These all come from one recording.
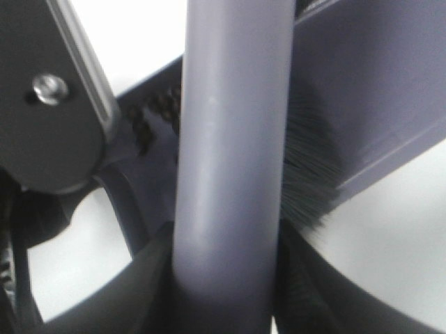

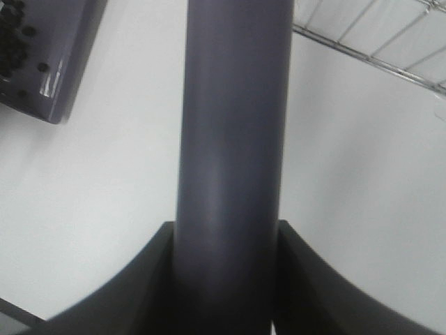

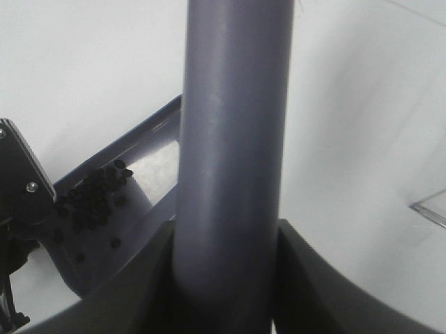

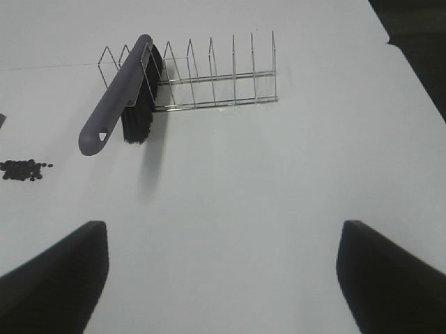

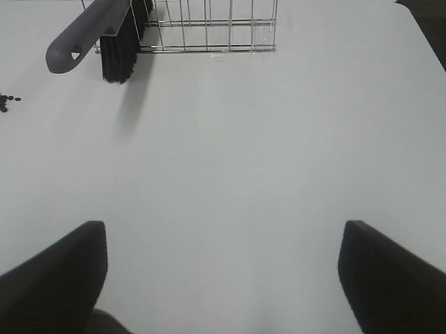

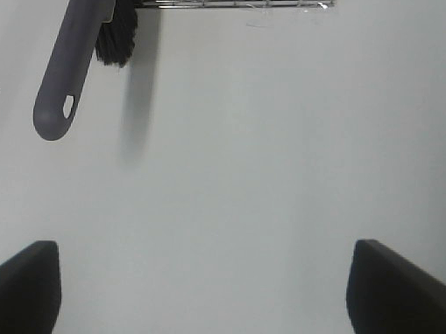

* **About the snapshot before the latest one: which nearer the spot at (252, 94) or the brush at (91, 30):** The brush at (91, 30)
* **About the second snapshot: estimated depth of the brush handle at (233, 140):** 3.7 inches
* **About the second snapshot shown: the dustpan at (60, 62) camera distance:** 13.9 inches
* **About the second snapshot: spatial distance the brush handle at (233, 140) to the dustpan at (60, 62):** 12.6 inches
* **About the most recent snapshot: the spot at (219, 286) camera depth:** 17.1 inches
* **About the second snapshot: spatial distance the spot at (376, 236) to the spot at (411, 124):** 4.8 inches
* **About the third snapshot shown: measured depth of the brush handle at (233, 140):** 3.7 inches
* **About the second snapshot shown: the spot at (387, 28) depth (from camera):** 14.3 inches
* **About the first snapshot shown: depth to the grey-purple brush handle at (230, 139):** 3.5 inches
